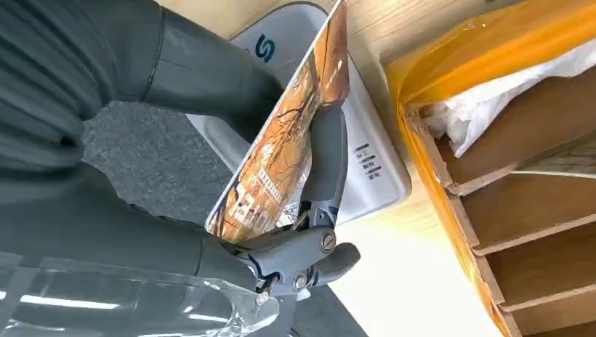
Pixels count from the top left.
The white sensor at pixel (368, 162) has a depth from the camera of 17.1 cm.
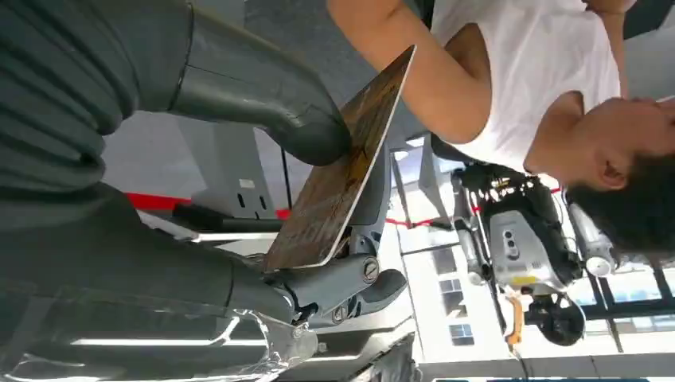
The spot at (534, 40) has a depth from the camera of 55.2 cm.
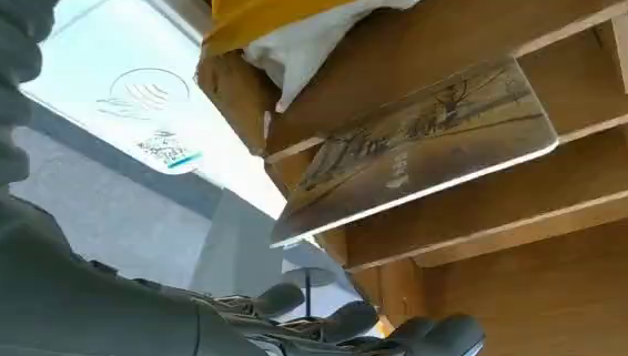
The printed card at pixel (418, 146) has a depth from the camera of 9.4 cm.
